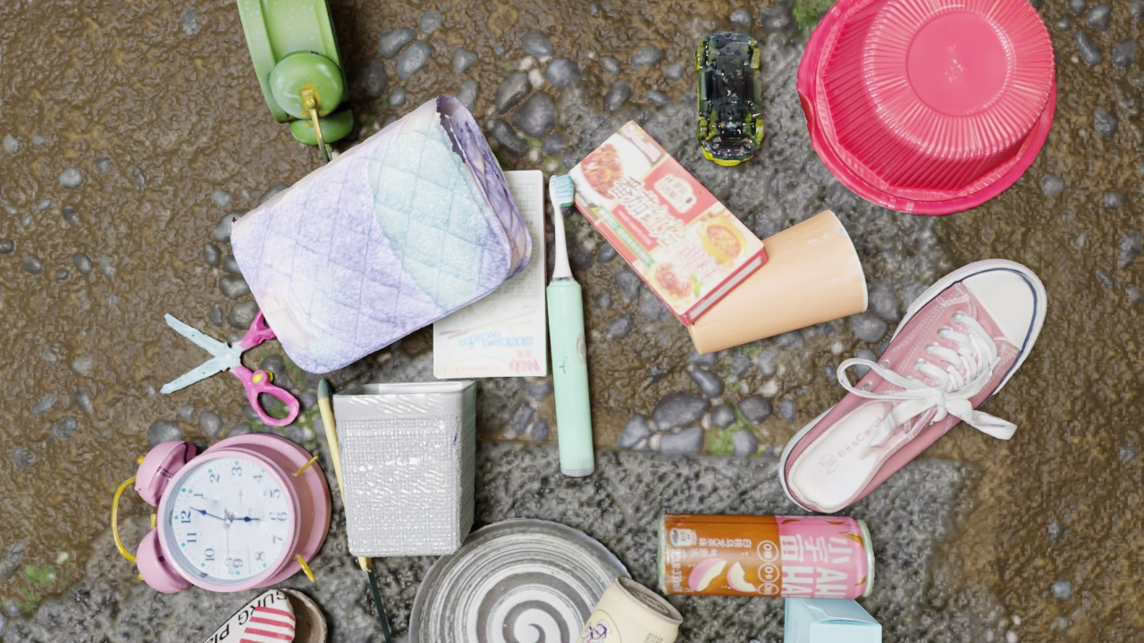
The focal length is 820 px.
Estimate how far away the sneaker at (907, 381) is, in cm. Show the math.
Edges: (795, 503), (1044, 286)
Physical span across the view ≈ 23.4 cm
Apparent span = √((1044 − 795)² + (503 − 286)²) = 330 px
Depth = focal length × physical span / apparent span = 820 × 23.4 / 330 = 58.1 cm
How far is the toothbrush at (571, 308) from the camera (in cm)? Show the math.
Edges: (556, 177), (578, 477)
Physical span across the view ≈ 22.4 cm
Apparent span = √((578 − 556)² + (477 − 177)²) = 301 px
Depth = focal length × physical span / apparent span = 820 × 22.4 / 301 = 61.0 cm
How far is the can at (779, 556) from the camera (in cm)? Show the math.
Edges: (657, 553), (873, 559)
Physical span across the view ≈ 15.6 cm
Apparent span = √((873 − 657)² + (559 − 553)²) = 216 px
Depth = focal length × physical span / apparent span = 820 × 15.6 / 216 = 59.2 cm
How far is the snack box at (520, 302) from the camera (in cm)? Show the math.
Edges: (507, 170), (507, 377)
Physical span across the view ≈ 15.7 cm
Apparent span = 377 − 170 = 207 px
Depth = focal length × physical span / apparent span = 820 × 15.7 / 207 = 62.2 cm
